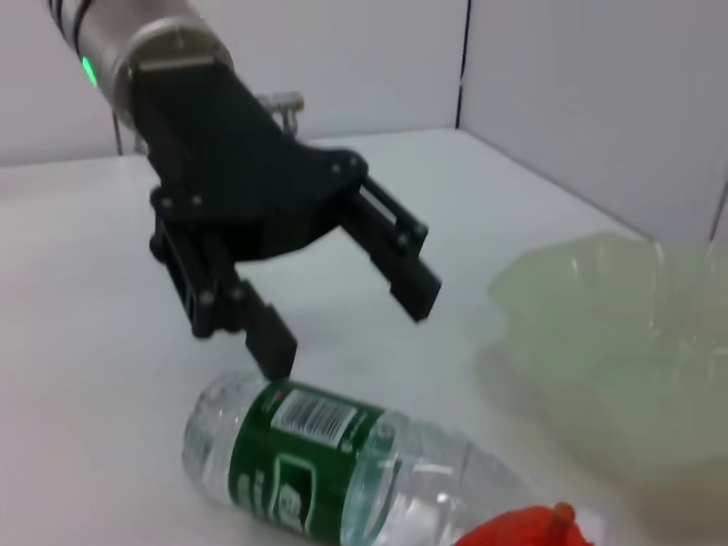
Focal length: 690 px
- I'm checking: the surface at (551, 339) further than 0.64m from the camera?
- no
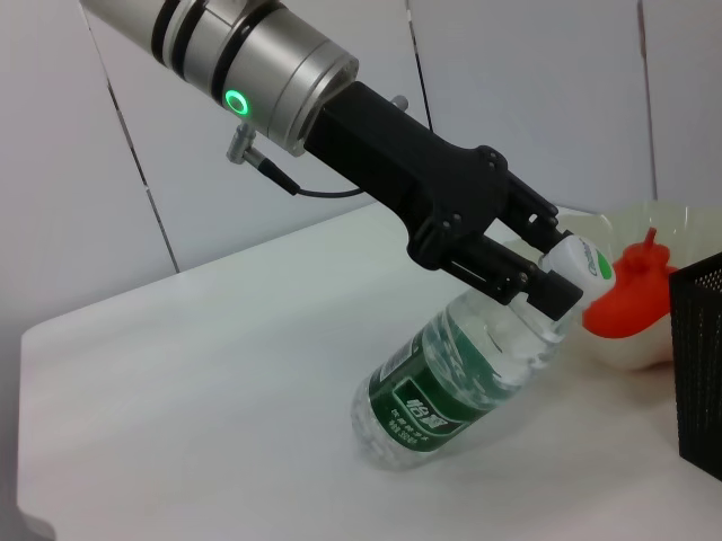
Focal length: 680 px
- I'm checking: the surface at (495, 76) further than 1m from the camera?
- no
